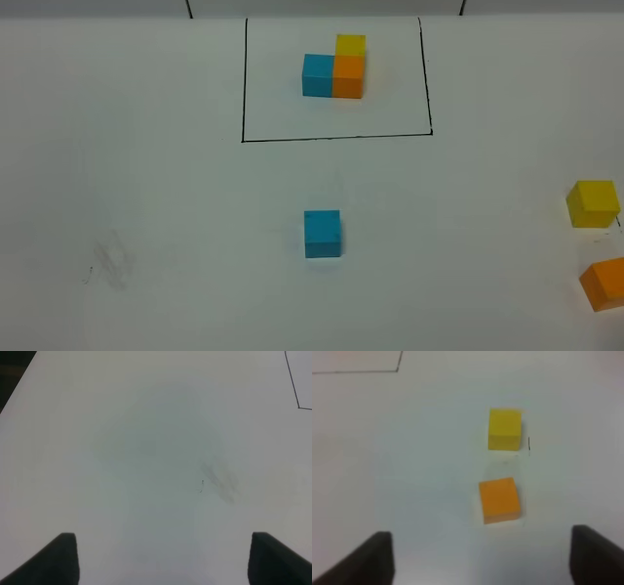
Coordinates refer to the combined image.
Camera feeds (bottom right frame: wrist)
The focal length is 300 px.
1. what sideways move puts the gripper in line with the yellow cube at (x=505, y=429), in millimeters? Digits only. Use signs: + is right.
+50
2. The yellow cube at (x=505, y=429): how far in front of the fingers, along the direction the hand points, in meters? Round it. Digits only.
0.25
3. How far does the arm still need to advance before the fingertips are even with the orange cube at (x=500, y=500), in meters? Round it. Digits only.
0.19
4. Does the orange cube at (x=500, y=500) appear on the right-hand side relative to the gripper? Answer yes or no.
yes
